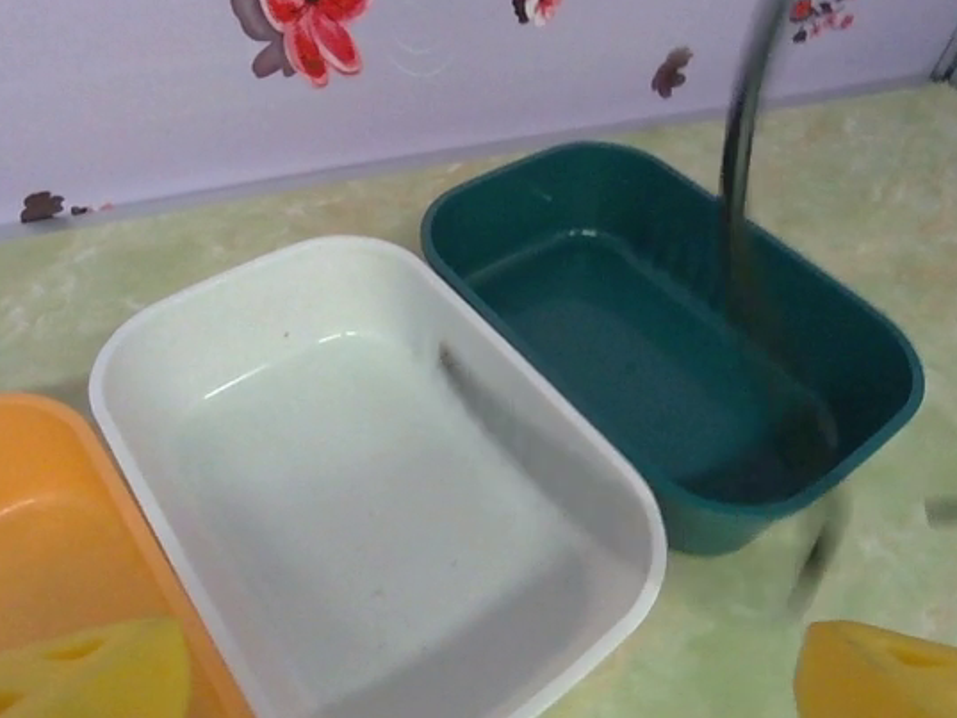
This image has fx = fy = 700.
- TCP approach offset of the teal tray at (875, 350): 25 centimetres.
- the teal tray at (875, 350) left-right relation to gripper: Right.
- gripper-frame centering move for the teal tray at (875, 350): 19 centimetres to the right and 8 centimetres down.
